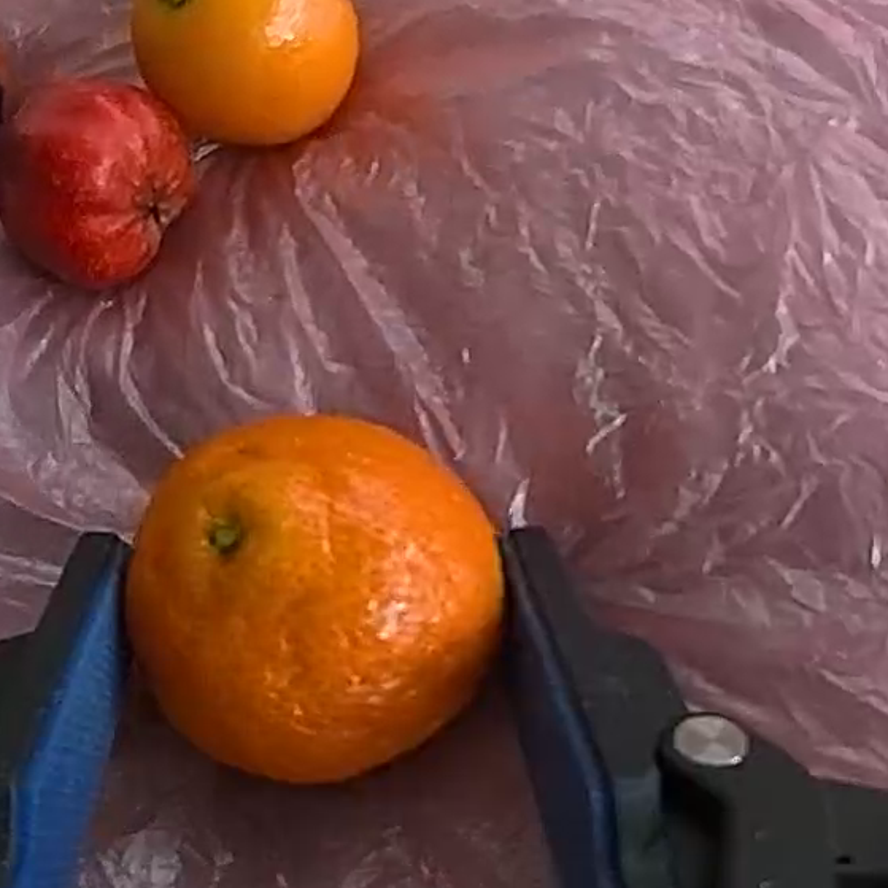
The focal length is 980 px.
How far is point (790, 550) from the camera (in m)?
0.099
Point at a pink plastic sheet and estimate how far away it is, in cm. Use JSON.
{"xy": [837, 180], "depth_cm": 12.6}
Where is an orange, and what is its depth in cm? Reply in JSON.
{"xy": [308, 567], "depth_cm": 9.2}
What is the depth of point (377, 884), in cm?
8.6
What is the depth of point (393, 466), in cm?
10.0
